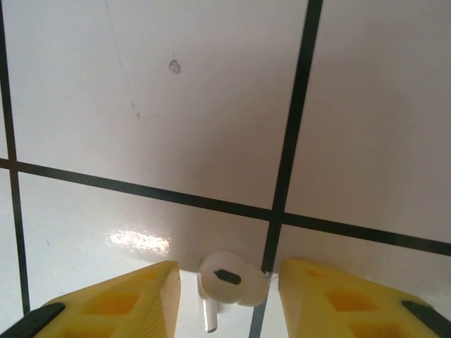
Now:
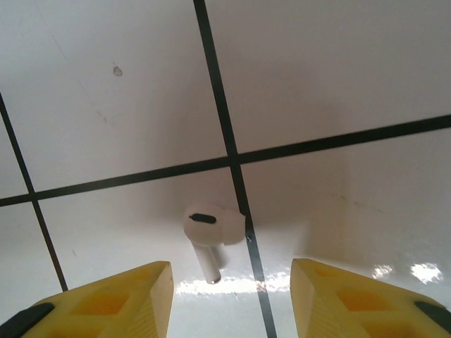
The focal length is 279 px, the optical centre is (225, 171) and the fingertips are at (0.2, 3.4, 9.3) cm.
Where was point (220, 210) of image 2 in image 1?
[242, 263]
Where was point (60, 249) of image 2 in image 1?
[31, 234]
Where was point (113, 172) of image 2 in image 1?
[125, 176]
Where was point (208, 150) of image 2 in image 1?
[252, 196]
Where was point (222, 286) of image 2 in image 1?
[215, 336]
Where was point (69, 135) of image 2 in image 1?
[83, 114]
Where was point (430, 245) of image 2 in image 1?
out of view
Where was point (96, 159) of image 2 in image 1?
[109, 154]
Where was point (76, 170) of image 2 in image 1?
[78, 156]
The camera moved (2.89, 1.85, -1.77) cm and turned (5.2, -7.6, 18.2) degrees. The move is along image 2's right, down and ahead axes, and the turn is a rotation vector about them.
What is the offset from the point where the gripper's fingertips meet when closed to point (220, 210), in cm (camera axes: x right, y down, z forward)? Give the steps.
In image 1: (242, 263)
Lens distortion: small
Corrected for the turn = (242, 263) rotated by (-5.2, 7.6, -18.2) degrees = (314, 278)
Parallax in x = 314 − 220 = 94 px
Pixels from centre = 314 − 225 = 89 px
Depth = (focal length × move right − pixels from centre × move ahead) ÷ parallax = (279 × 2.89 − 89 × (-1.77)) ÷ 94 = (806.31 − (-157.53)) ÷ 94 = 963.84 ÷ 94 = 10.3 cm
Right of the camera = (x − centre x) × depth ÷ focal length = (220 − 225) × 10.3 ÷ 279 = -0.2 cm
Down from the camera = (y − centre y) × depth ÷ focal length = (210 − 171) × 10.3 ÷ 279 = 1.4 cm
From the fingertips = (right, down, depth) − fingertips = (-0.2, 1.4, 10.3) − (0.2, 3.4, 9.3) = (-0.4, -2.0, 1.0) cm
Would the fingertips close on that exact spot? no
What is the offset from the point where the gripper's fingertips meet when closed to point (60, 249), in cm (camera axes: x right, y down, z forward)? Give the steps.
In image 1: (31, 234)
Lens distortion: small
Corrected for the turn = (31, 234) rotated by (-5.2, 7.6, -18.2) degrees = (107, 305)
Parallax in y = 305 − 249 = 56 px
Pixels from centre = 305 − 171 = 134 px
Depth = (focal length × move down − pixels from centre × move ahead) ÷ parallax = (279 × 1.85 − 134 × (-1.77)) ÷ 56 = (516.15 − (-237.18)) ÷ 56 = 753.33 ÷ 56 = 13.5 cm
Right of the camera = (x − centre x) × depth ÷ focal length = (60 − 225) × 13.5 ÷ 279 = -8.0 cm
Down from the camera = (y − centre y) × depth ÷ focal length = (249 − 171) × 13.5 ÷ 279 = 3.8 cm
From the fingertips = (right, down, depth) − fingertips = (-8.0, 3.8, 13.5) − (0.2, 3.4, 9.3) = (-8.2, 0.4, 4.2) cm
Would the fingertips close on that exact spot? no
